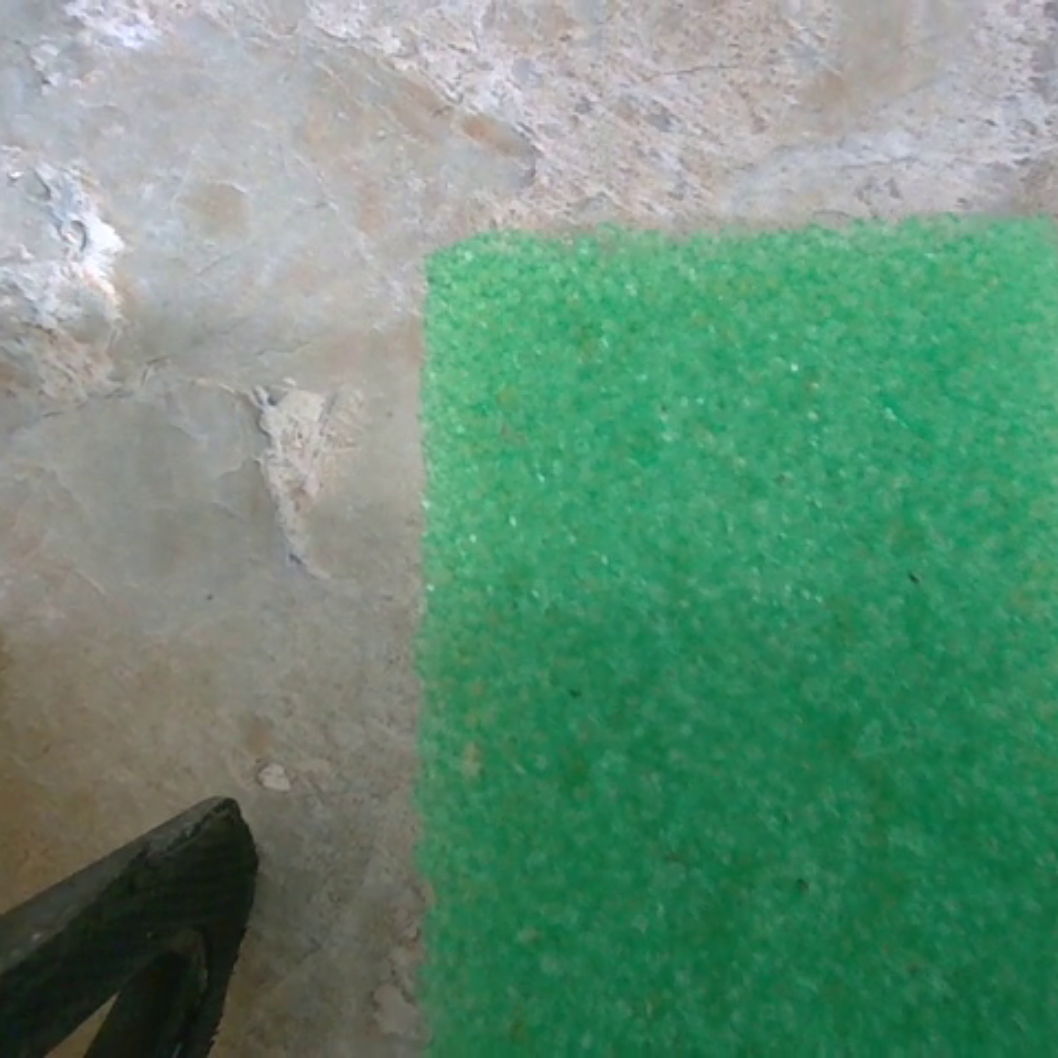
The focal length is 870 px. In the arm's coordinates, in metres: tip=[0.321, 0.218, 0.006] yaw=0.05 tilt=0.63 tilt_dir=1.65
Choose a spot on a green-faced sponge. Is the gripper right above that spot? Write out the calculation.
Green-faced sponge: at (774, 640)
Going straight down, the gripper lands at: (668, 845)
Gap right in the image ~ 0.011 m
Gap up in the image ~ 0.022 m
Image right, in the arm's axes = (cos(yaw), sin(yaw)) = (cos(0.05), sin(0.05)) = (0.999, 0.050)
Image up, in the arm's axes = (-sin(yaw), cos(yaw)) = (-0.050, 0.999)
Move = gap right * image right + gap up * image up = 0.011 * (0.999, 0.050) + 0.022 * (-0.050, 0.999) = (0.010, 0.023) m
New position = tip + move = (0.321, 0.218) + (0.010, 0.023) = (0.331, 0.241) m
Distance to move = sqrt(0.010**2 + 0.023**2) = 0.025 m
Lined up (within 0.02 m)? 0.025 >= 0.02, so no
